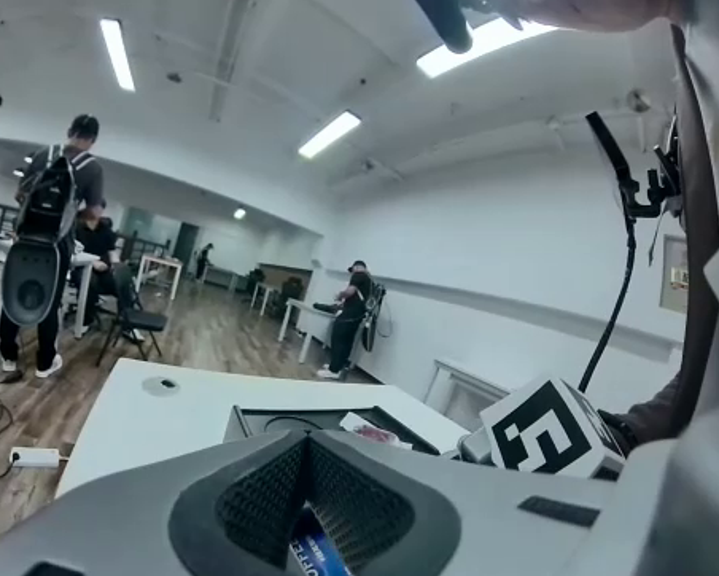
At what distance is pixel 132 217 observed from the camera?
3689mm

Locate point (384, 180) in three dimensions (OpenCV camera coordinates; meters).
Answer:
(0.448, -1.784, 3.967)

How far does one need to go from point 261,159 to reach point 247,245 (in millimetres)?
2282

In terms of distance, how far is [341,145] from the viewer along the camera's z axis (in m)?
3.497

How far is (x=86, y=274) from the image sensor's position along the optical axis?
3.809ft

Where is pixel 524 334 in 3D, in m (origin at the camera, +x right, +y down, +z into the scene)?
(1.518, 0.390, 2.064)

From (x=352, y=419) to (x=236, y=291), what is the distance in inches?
231.12

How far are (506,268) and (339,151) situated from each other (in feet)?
9.659

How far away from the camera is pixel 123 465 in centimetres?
13.2

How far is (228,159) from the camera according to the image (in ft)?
11.309

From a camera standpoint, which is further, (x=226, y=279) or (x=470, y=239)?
(x=226, y=279)

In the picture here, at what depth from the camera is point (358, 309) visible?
3.006 meters

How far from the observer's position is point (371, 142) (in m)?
3.267

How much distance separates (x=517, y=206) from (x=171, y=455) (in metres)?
2.976

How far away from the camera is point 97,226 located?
140.5cm

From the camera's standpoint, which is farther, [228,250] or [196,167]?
[228,250]

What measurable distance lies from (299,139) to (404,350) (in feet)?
11.699

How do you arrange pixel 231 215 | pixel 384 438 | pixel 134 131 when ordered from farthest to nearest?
pixel 231 215
pixel 134 131
pixel 384 438

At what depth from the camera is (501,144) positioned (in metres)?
2.373

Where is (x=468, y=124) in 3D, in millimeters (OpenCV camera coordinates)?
(1265, -1797, 2434)

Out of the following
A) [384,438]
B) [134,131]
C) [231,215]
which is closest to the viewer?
[384,438]

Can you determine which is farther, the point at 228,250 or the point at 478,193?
the point at 228,250

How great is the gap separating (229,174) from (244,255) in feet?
7.574
